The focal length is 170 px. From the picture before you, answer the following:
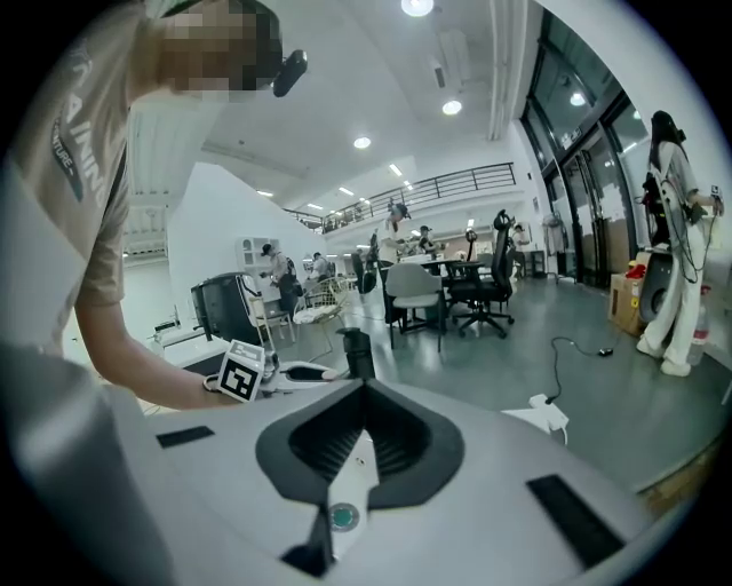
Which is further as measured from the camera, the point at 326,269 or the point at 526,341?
the point at 326,269

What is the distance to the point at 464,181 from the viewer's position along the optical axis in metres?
4.414

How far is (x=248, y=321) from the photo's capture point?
79.13 inches

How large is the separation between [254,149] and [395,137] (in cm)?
461.7

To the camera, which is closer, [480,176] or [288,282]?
[288,282]

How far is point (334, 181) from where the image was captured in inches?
251.33

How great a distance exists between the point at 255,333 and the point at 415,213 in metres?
5.363

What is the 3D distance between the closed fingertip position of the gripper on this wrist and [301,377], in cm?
27.8

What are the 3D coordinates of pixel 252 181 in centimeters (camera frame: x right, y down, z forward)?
(-465.8, -445.3, 536.6)

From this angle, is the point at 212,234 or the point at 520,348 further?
the point at 212,234

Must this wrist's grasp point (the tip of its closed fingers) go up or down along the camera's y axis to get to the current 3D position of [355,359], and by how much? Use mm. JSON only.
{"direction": "down", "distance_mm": 49}

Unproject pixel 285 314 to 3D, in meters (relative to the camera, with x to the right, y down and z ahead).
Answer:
(-1.085, 0.267, 2.090)

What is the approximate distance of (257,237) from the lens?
3.175m

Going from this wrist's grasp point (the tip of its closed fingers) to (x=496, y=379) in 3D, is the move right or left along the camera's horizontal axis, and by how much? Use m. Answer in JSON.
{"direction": "right", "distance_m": 0.812}

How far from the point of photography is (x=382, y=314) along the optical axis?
282.9 centimetres

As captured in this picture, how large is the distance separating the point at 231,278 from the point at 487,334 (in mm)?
2976

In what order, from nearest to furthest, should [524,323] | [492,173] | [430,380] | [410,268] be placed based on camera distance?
[430,380], [410,268], [524,323], [492,173]

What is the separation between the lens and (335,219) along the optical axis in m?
6.366

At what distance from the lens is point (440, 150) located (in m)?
4.574

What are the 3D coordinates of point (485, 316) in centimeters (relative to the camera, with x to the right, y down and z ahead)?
(113.9, 22.6, 150.6)

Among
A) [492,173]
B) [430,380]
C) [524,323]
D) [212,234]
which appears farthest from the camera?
[492,173]

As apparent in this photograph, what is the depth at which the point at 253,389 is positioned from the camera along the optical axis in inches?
8.68

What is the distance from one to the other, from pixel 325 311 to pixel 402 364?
744 millimetres

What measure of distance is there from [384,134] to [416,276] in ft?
19.804

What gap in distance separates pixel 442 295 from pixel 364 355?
1343 mm

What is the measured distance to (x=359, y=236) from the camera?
581.1cm

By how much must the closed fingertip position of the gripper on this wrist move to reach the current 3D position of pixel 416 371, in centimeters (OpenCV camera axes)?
(35.6, 52.2, 108.1)
